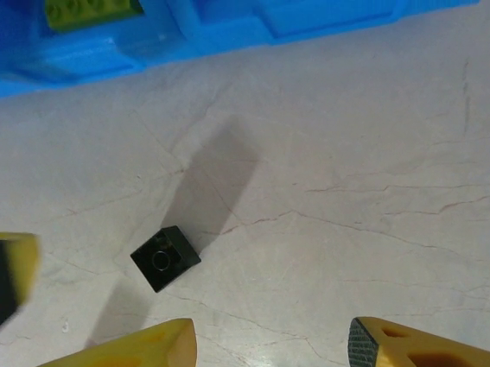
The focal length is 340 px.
Q1. If the green lego at x=66, y=15 were moved halfway toward the small black lego at x=166, y=255, would it then be left of the small black lego at x=166, y=255 in the camera's view?
A1. yes

Q2. Filling the blank in 'the green lego at x=66, y=15 is to the ___ of the small black lego at x=166, y=255', which word makes it false, right or left?
A2. right

Q3. If the picture were flipped upside down, would the small black lego at x=166, y=255 be above the green lego at x=66, y=15?
A3. yes

